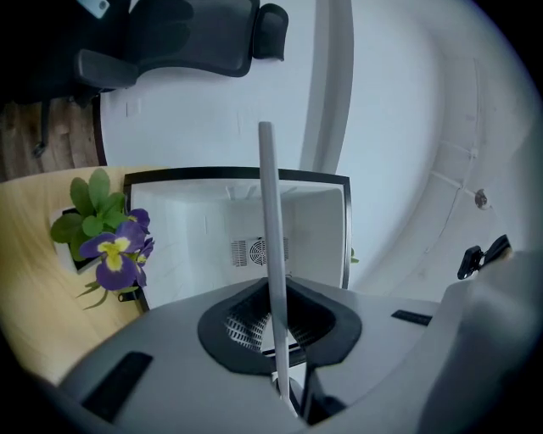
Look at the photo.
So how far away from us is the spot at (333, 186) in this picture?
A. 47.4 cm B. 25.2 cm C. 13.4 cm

B

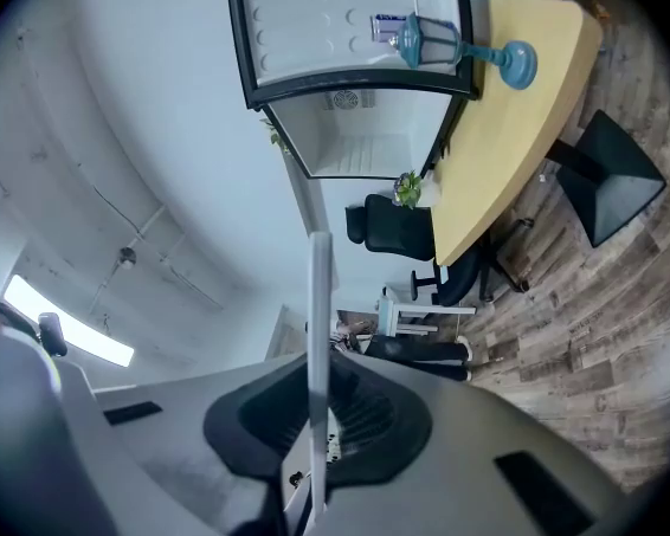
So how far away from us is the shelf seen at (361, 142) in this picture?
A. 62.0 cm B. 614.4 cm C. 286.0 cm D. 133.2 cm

A

